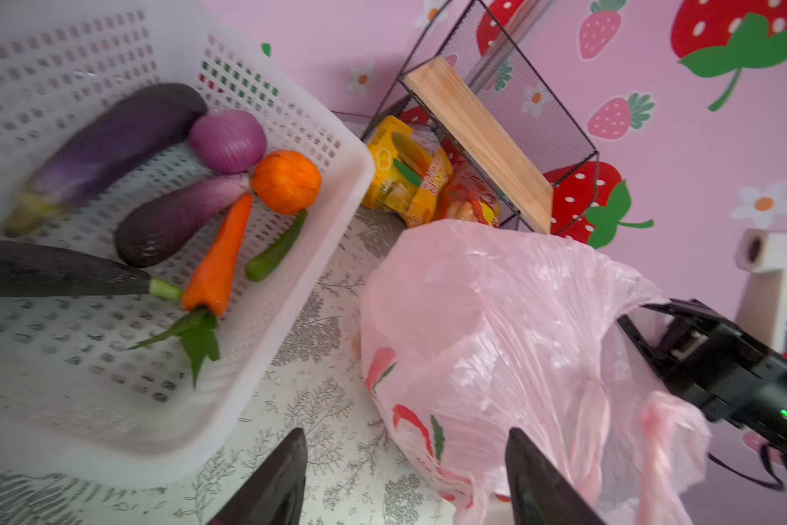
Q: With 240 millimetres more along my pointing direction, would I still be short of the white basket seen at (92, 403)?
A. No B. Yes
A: A
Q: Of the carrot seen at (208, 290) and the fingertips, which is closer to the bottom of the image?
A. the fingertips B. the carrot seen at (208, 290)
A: A
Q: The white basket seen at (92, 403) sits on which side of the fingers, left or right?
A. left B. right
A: A
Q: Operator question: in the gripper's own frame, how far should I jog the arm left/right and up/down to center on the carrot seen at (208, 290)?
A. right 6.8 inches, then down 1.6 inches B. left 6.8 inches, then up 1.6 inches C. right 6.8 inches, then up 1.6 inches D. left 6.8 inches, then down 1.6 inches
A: D
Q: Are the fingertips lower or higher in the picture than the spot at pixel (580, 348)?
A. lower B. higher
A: A
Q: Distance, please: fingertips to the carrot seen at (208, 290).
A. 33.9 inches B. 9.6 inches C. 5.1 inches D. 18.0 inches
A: B
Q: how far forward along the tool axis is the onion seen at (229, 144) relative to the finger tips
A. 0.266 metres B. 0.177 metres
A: A
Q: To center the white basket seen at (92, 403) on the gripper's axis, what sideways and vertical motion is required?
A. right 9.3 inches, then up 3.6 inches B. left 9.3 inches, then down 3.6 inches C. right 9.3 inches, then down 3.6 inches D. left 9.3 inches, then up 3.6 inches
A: B
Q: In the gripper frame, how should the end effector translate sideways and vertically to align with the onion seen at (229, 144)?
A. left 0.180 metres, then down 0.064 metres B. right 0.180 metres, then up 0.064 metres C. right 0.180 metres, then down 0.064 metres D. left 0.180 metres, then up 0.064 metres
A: D
